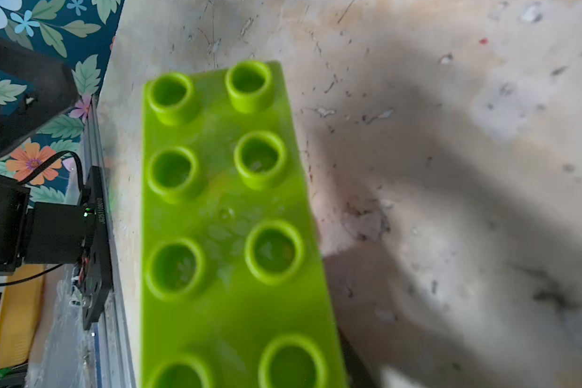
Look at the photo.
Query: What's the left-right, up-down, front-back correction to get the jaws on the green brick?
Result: Left: 0.8cm; up: 4.2cm; back: 2.7cm.
